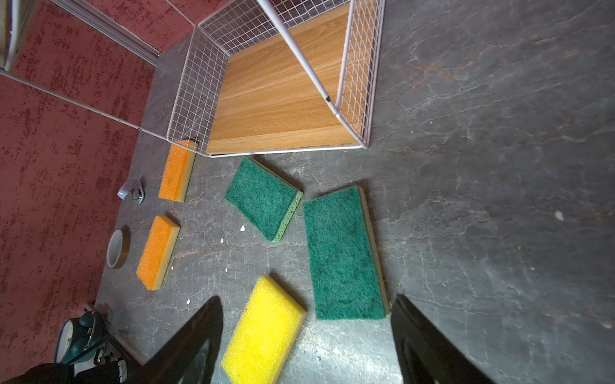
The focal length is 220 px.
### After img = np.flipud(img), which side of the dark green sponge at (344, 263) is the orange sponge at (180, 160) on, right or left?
Left

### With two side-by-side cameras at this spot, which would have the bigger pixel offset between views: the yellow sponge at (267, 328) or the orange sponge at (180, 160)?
The yellow sponge

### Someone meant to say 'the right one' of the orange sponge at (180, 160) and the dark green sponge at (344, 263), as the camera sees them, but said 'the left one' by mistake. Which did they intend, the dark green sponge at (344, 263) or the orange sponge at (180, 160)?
The dark green sponge

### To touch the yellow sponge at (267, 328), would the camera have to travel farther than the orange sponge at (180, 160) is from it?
No

